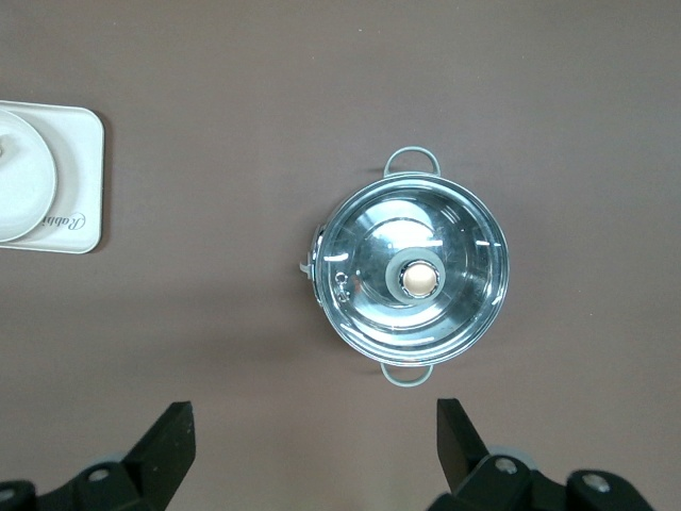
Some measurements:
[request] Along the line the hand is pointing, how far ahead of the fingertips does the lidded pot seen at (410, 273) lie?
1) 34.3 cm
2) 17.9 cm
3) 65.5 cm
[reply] 1
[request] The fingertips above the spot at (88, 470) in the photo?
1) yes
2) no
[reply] 1
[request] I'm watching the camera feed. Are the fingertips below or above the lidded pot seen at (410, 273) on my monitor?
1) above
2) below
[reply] 2
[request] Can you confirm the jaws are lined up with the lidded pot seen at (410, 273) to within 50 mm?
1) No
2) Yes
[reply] 1
